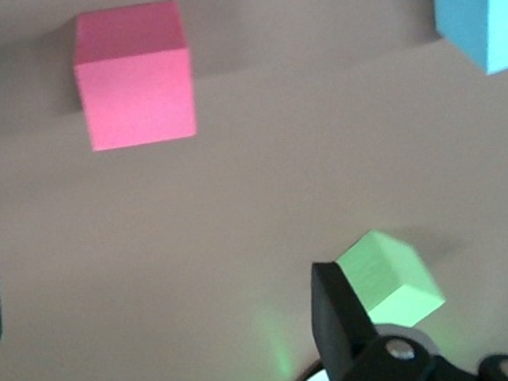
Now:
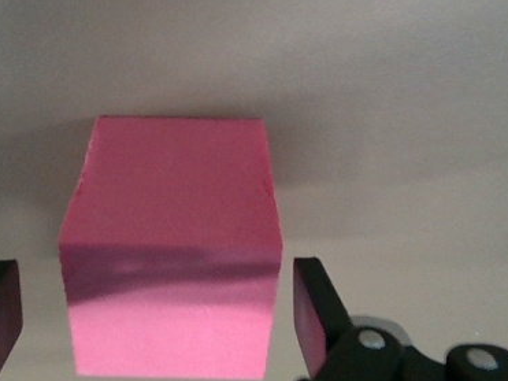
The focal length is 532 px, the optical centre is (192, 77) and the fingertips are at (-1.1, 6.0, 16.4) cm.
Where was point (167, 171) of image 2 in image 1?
[124, 30]
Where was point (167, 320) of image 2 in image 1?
[138, 103]
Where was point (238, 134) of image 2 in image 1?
[161, 8]
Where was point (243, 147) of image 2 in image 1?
[163, 13]
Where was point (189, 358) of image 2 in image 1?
[154, 127]
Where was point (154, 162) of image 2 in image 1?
[116, 27]
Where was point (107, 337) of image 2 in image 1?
[107, 120]
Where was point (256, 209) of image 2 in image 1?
[174, 35]
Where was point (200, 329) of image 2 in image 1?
[156, 106]
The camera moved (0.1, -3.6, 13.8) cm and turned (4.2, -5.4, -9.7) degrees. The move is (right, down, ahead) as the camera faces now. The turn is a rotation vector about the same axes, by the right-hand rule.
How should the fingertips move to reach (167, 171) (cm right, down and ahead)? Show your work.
Match in image 1: (124, 30)
Lens distortion: small
Corrected for the turn = (124, 30) rotated by (-4.2, 5.4, 9.7) degrees = (180, 63)
Parallax in y = 63 - 171 = -108 px
Pixels from centre = 63 - 77 = -14 px
Depth = (focal length * move down - pixels from centre * move ahead) / parallax = (532 * (-3.6) - (-14) * 13.8) / (-108) = (-1915.2 - (-193.2)) / (-108) = -1722 / (-108) = 15.9 cm
Right of the camera = (x - centre x) * depth / focal length = (167 - 192) * 15.9 / 532 = -0.7 cm
Down from the camera = (y - centre y) * depth / focal length = (171 - 77) * 15.9 / 532 = 2.8 cm
Offset = (right, down, depth) - fingertips = (-0.7, 2.8, 15.9) - (-1.1, 6.0, 16.4) = (0.4, -3.2, -0.5) cm
Between the fingers? no
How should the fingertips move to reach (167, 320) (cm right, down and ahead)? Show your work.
Match in image 1: (138, 103)
Lens distortion: small
Corrected for the turn = (138, 103) rotated by (-4.2, 5.4, 9.7) degrees = (181, 137)
Parallax in y = 137 - 320 = -183 px
Pixels from centre = 137 - 77 = 60 px
Depth = (focal length * move down - pixels from centre * move ahead) / parallax = (532 * (-3.6) - 60 * 13.8) / (-183) = (-1915.2 - 828) / (-183) = -2743.2 / (-183) = 15.0 cm
Right of the camera = (x - centre x) * depth / focal length = (167 - 192) * 15.0 / 532 = -0.7 cm
Down from the camera = (y - centre y) * depth / focal length = (320 - 77) * 15.0 / 532 = 6.9 cm
Offset = (right, down, depth) - fingertips = (-0.7, 6.9, 15.0) - (-1.1, 6.0, 16.4) = (0.4, 0.9, -1.4) cm
Between the fingers? yes
